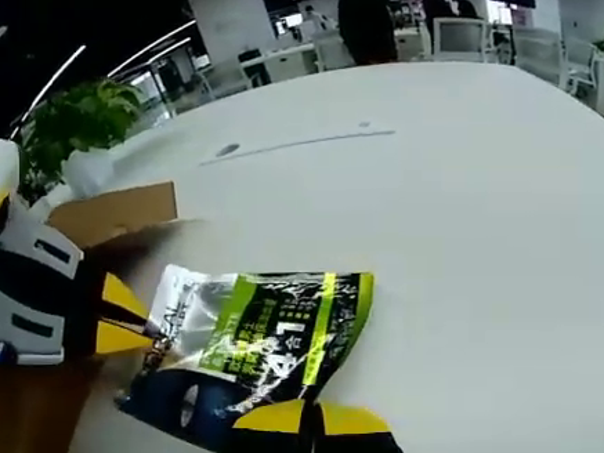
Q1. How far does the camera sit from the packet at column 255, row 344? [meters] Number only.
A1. 0.155

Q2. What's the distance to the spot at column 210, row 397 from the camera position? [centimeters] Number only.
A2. 13.6

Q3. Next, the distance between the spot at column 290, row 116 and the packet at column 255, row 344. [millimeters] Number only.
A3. 438

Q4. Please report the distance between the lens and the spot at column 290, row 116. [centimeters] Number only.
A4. 50.3

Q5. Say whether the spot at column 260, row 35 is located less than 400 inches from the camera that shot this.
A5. yep

